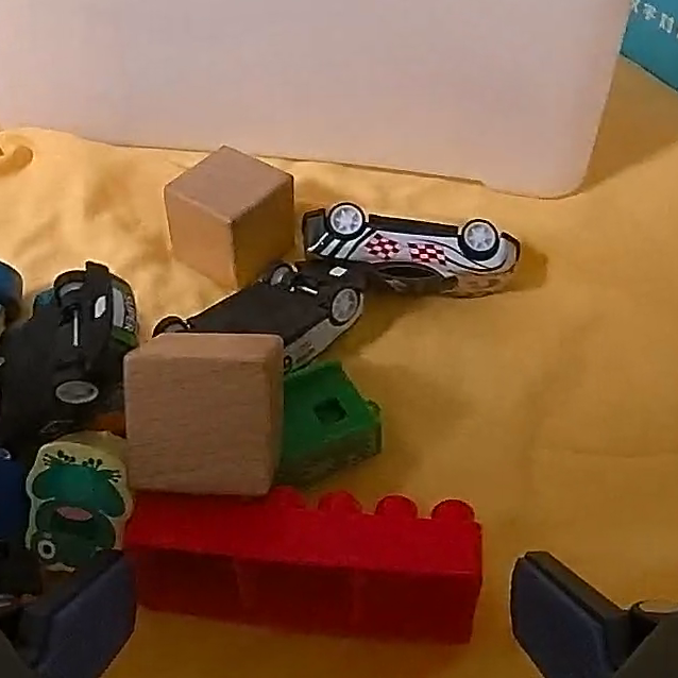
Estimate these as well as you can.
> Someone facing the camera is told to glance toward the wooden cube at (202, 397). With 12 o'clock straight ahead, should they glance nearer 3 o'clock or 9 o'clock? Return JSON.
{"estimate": "3 o'clock"}
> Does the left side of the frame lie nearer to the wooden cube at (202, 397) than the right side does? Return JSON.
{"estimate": "yes"}
